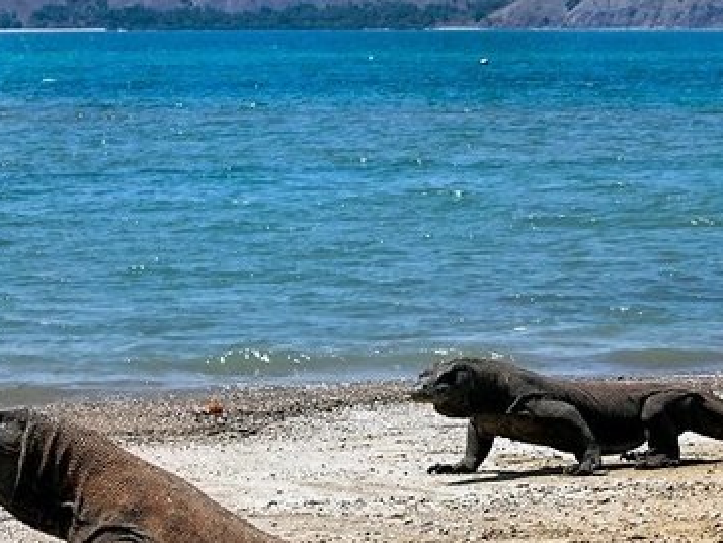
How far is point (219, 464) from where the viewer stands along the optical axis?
2591 cm

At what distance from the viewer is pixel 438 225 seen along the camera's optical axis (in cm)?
6169

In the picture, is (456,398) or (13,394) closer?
(456,398)

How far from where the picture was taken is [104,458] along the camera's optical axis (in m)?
15.3

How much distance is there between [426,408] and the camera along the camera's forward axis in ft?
104

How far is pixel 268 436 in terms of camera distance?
94.4ft

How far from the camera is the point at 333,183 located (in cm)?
7654

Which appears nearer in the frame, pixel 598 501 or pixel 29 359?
pixel 598 501

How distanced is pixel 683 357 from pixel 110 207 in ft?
99.1

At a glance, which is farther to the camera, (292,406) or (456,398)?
(292,406)

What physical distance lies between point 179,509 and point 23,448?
0.69m

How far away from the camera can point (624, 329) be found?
41601mm

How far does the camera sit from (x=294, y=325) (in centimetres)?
4266

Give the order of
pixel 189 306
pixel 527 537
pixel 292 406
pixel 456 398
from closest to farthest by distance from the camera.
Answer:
1. pixel 527 537
2. pixel 456 398
3. pixel 292 406
4. pixel 189 306

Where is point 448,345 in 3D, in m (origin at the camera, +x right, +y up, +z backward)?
(0.84, -0.71, -39.85)

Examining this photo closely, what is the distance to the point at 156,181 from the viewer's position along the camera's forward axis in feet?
259

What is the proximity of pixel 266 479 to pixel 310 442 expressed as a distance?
3368mm

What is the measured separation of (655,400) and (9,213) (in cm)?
4092

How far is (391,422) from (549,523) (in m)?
9.58

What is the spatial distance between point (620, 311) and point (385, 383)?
28.4 feet

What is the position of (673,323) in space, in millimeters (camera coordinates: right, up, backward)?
(3212, -532, -42518)

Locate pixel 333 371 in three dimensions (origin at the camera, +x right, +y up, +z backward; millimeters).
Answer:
(-258, -913, -37662)

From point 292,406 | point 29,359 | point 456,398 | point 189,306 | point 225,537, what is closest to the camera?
point 225,537
